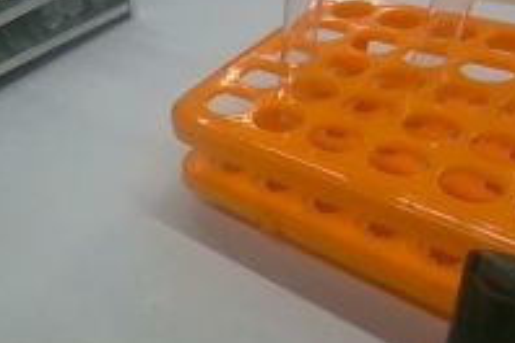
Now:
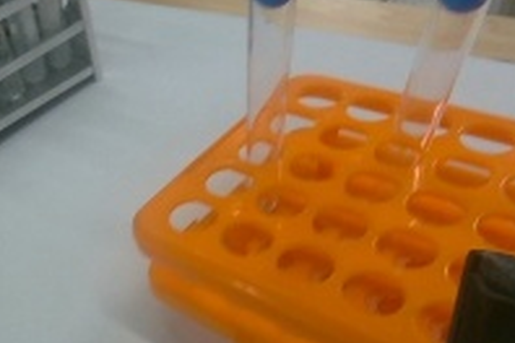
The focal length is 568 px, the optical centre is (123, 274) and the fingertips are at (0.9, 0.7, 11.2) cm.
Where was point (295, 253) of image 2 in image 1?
[325, 130]
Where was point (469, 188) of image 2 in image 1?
[493, 81]
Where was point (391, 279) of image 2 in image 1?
[417, 149]
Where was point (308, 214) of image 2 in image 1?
[338, 100]
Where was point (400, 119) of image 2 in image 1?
[427, 28]
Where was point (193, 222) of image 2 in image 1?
[230, 107]
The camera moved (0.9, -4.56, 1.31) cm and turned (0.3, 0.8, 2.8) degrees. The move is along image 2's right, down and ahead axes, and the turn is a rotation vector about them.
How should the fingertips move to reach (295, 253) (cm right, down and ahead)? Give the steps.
Match in image 1: (325, 130)
Lens distortion: small
Without the rotation = (325, 130) rotated by (-0.3, -0.8, -2.8) degrees = (309, 124)
Shift in y = 124 - 253 = -129 px
Pixels from centre = 124 - 274 = -150 px
Depth = (focal length × move down - pixels from centre × move ahead) / shift = (568 × (-4.56) - (-150) × 1.31) / (-129) = (-2590.08 - (-196.5)) / (-129) = -2393.58 / (-129) = 18.6 cm
Right of the camera = (x - centre x) × depth / focal length = (295 - 123) × 18.6 / 568 = 5.6 cm
Down from the camera = (y - centre y) × depth / focal length = (253 - 274) × 18.6 / 568 = -0.7 cm
Offset = (right, down, depth) - fingertips = (5.6, -0.7, 18.6) - (0.9, 0.7, 11.2) = (4.7, -1.4, 7.4) cm
If I closed now, would that point be between the fingertips? no
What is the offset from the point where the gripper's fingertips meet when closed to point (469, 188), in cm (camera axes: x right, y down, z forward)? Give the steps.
Match in image 1: (493, 81)
Lens distortion: small
Without the rotation = (493, 81) rotated by (-0.3, -0.8, -2.8) degrees = (471, 69)
Shift in y = 69 - 188 = -119 px
Pixels from centre = 69 - 274 = -205 px
Depth = (focal length × move down - pixels from centre × move ahead) / shift = (568 × (-4.56) - (-205) × 1.31) / (-119) = (-2590.08 - (-268.55)) / (-119) = -2321.53 / (-119) = 19.5 cm
Right of the camera = (x - centre x) × depth / focal length = (469 - 123) × 19.5 / 568 = 11.9 cm
Down from the camera = (y - centre y) × depth / focal length = (188 - 274) × 19.5 / 568 = -3.0 cm
Offset = (right, down, depth) - fingertips = (11.9, -3.0, 19.5) - (0.9, 0.7, 11.2) = (11.0, -3.7, 8.3) cm
If I closed now, would that point be between the fingertips? no
